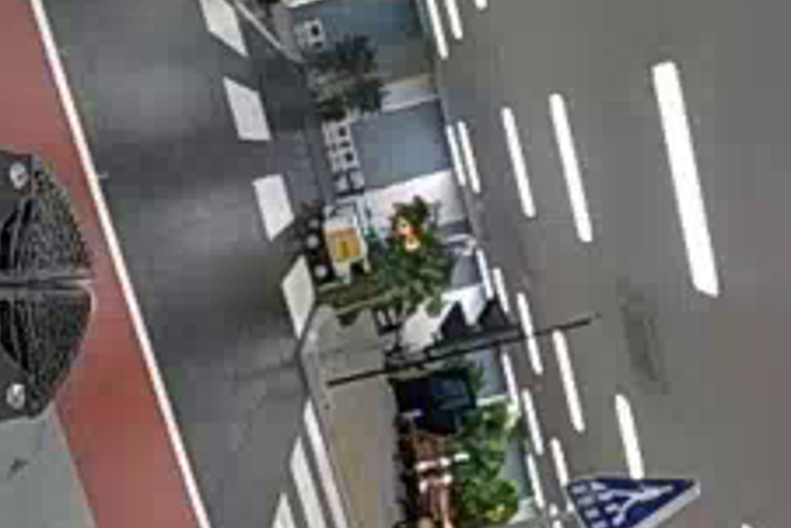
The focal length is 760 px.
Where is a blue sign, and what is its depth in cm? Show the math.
Pixel: (596, 494)
Endpoints: (575, 512), (677, 512)
Apparent size = 677 - 575 = 102 px
Physical size ≈ 37.9 cm
Depth = focal length · physical size / apparent size = 760 · 37.9 / 102 = 282.4 cm
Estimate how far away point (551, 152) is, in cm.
730.4
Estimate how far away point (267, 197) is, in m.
7.395
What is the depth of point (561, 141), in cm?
655.8
